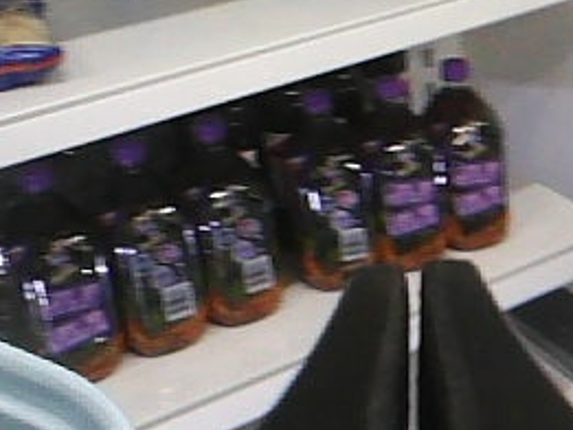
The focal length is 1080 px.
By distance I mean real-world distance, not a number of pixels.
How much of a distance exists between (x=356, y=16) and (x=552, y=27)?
0.517 meters

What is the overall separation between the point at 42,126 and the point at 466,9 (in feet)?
1.332

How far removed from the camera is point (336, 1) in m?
1.022

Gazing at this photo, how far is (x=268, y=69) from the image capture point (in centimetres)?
87.5

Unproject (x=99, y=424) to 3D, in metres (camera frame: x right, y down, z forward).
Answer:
(-0.044, 0.049, 0.277)

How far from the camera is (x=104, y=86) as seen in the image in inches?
33.31

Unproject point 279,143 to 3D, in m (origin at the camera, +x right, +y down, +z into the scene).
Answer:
(-0.006, -0.067, 1.036)

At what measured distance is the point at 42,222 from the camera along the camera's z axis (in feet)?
3.136

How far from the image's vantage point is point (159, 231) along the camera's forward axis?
96.7 centimetres

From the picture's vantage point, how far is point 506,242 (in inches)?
45.23

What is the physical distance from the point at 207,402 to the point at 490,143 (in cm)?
37.5

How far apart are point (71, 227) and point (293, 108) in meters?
0.240

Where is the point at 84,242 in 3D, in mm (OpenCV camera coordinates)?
(-168, 21, 956)

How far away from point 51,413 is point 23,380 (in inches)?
0.51

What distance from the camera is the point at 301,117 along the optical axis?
105.5 centimetres

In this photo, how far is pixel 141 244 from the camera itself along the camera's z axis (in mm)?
960

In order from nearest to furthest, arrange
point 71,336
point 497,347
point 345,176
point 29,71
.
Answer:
1. point 497,347
2. point 29,71
3. point 71,336
4. point 345,176

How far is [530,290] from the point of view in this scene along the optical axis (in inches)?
43.87

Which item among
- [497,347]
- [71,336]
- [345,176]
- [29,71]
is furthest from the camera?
[345,176]

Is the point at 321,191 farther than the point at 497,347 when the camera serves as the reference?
Yes

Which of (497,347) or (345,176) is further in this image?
(345,176)
